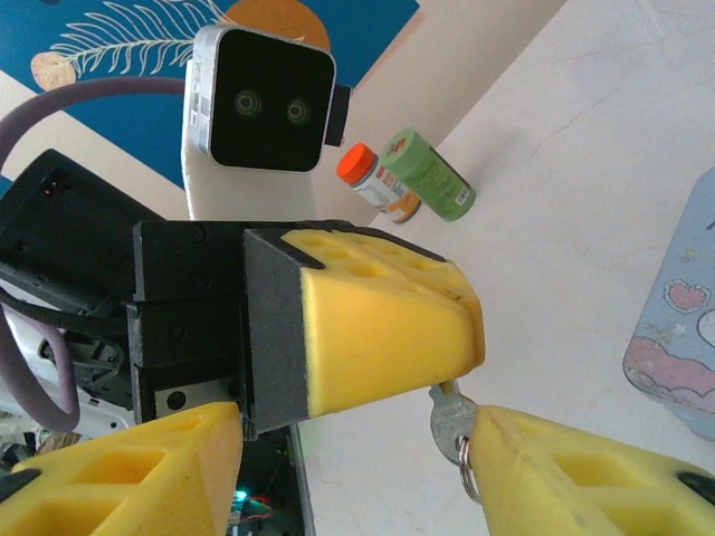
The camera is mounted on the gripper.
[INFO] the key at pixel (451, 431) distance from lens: 10.4 cm.
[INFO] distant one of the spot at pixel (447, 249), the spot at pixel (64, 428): The spot at pixel (447, 249).
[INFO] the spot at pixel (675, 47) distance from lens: 39.2 cm.
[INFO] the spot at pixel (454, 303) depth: 9.4 cm.
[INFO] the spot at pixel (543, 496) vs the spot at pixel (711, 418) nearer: The spot at pixel (543, 496).
